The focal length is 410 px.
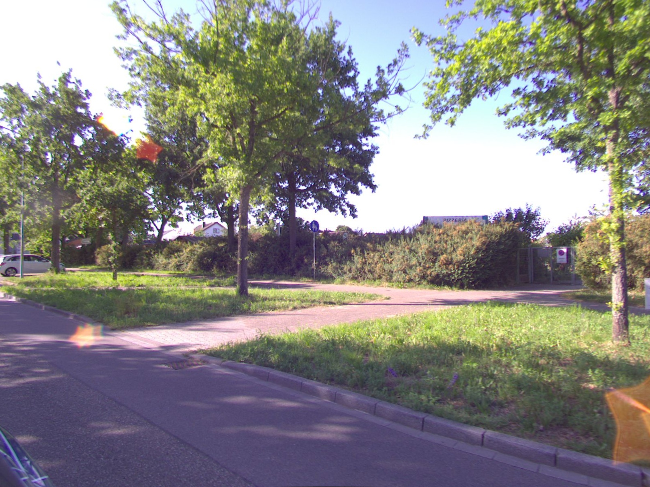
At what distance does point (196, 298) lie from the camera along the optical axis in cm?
1247

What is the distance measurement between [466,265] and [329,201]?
25.7ft

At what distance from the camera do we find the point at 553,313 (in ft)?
29.7

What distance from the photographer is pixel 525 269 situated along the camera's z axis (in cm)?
1878

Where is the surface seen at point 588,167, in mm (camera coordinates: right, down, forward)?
(9832, -2748, 15043)

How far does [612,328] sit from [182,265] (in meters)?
27.1

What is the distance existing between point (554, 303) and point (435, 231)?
6.28 m

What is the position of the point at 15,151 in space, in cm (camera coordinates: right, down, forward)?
(-1900, -546, 2501)

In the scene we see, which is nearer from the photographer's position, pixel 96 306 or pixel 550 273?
pixel 96 306

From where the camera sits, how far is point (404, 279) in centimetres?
1646

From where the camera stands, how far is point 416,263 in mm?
16199

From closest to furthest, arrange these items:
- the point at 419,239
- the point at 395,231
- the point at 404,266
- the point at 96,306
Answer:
the point at 96,306 → the point at 404,266 → the point at 419,239 → the point at 395,231

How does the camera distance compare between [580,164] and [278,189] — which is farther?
[278,189]

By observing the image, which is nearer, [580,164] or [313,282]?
[580,164]

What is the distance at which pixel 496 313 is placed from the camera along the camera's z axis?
30.5 ft

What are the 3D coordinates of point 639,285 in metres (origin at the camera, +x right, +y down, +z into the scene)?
(10.65, 1.37, 13.62)

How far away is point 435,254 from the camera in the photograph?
16.3 metres

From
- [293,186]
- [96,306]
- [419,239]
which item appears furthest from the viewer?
[293,186]

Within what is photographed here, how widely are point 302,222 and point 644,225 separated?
78.0ft

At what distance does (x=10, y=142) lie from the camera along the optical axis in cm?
2471

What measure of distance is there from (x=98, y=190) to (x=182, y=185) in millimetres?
8493

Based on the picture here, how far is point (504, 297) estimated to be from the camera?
13.2 metres

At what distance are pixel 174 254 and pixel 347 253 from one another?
55.4 ft
